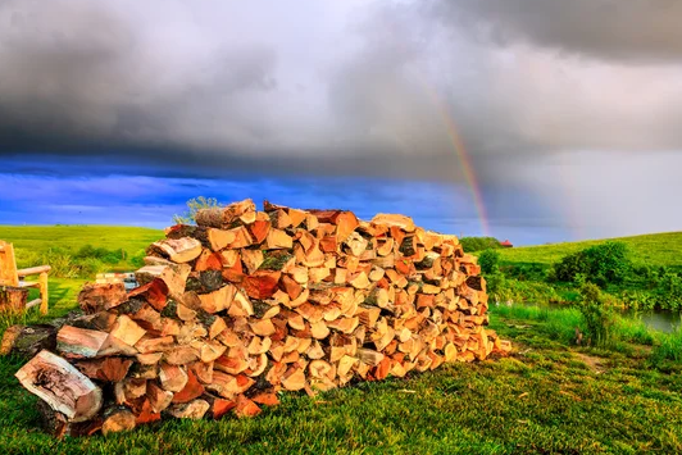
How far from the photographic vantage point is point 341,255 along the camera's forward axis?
6.75 m

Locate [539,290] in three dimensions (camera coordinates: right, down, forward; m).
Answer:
(11.39, 3.62, 27.76)

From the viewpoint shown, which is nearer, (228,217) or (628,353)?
(228,217)

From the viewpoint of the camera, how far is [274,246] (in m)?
5.88

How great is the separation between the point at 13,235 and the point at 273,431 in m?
49.8

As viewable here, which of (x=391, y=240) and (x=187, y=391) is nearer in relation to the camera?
(x=187, y=391)

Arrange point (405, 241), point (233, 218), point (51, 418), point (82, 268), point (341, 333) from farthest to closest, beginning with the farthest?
point (82, 268) > point (405, 241) > point (341, 333) > point (233, 218) > point (51, 418)

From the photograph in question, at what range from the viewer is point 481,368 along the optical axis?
843 cm

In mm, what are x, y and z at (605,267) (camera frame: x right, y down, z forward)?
(16349, 2464, 29747)

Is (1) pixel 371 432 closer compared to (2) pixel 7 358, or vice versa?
(1) pixel 371 432

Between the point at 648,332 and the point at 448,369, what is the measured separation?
7.60m

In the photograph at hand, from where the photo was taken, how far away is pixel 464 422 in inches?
220

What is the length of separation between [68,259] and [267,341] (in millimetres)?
20163

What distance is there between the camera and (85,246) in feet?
96.5

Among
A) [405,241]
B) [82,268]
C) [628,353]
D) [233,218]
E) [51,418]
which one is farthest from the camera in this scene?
[82,268]

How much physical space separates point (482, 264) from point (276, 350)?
2704 cm

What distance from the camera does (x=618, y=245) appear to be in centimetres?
3054

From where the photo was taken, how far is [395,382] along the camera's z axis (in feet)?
23.0

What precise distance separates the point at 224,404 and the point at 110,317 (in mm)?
1498

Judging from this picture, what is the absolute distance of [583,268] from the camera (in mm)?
30160

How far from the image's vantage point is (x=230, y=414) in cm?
518

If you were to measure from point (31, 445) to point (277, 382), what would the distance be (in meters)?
2.62

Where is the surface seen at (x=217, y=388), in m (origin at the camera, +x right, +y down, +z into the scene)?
(-1.32, 1.73, 5.23)
